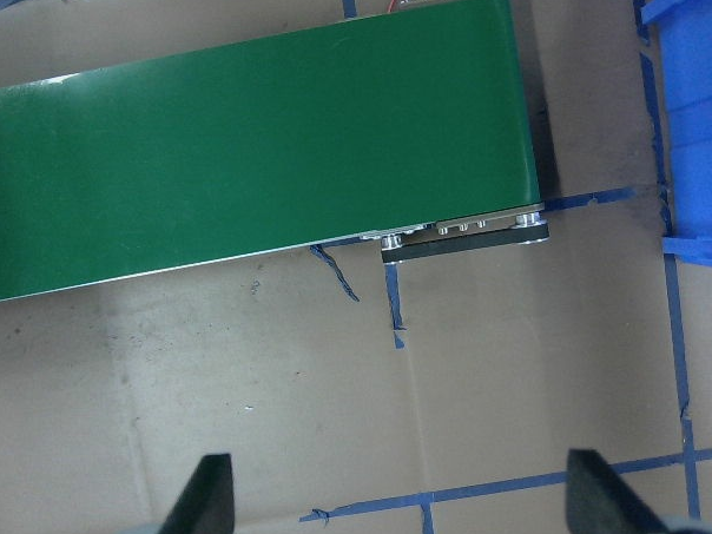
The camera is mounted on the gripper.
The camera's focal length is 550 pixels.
Figure out whether the point at <170, 112> or the point at <239, 482> is nearer the camera.
A. the point at <170, 112>
B. the point at <239, 482>
A. the point at <170, 112>
Could you estimate how far the point at <87, 298> is from the camera?
A. 70.4 centimeters
B. 21.9 centimeters
C. 47.7 centimeters
D. 32.3 centimeters
C. 47.7 centimeters
Along the viewing direction, how far away is the point at <647, 196>?
A. 73.5 centimeters
B. 46.6 centimeters
C. 29.5 centimeters
D. 116.0 centimeters
B. 46.6 centimeters
